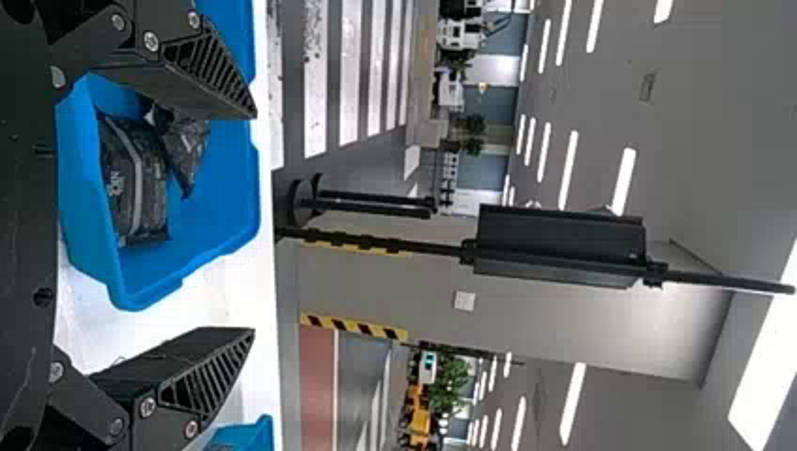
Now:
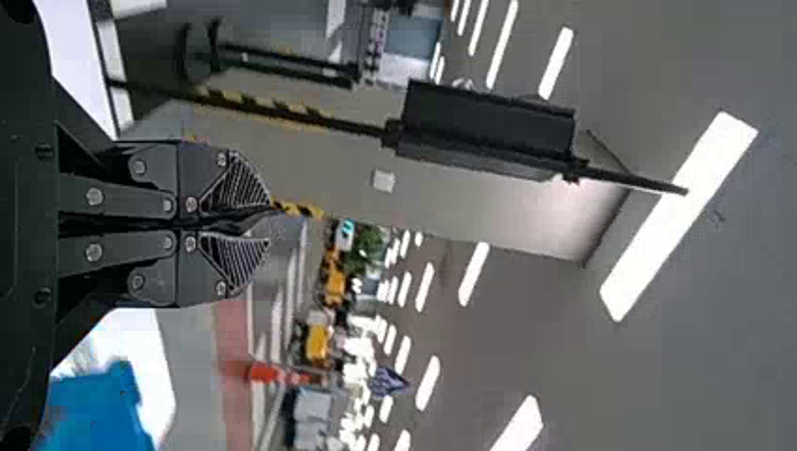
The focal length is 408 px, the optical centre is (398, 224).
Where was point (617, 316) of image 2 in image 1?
[756, 445]
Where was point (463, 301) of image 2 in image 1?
[564, 440]
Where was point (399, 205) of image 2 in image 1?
[482, 324]
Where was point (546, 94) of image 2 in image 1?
[617, 209]
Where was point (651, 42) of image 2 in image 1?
[716, 150]
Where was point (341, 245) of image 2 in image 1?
[424, 378]
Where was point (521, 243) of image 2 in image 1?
[618, 360]
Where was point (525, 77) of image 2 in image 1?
[596, 198]
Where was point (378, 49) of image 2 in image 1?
[451, 186]
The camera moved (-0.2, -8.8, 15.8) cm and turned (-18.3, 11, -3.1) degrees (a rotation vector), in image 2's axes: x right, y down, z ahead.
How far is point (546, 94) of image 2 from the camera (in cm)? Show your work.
Match in image 1: (617, 209)
Lens distortion: small
With the camera's turn undone = (617, 209) rotated by (18.3, -11, 3.1) degrees = (537, 89)
Parallax in x = 537 - 546 = -9 px, too small to triangulate
Estimated depth ≈ 408.4 cm
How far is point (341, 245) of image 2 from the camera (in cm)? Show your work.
Match in image 1: (424, 378)
Lens distortion: small
With the camera's turn undone = (424, 378) rotated by (18.3, -11, 3.1) degrees = (341, 240)
Parallax in y = 240 - 245 = -5 px, too small to triangulate
Estimated depth ≈ 1042.7 cm
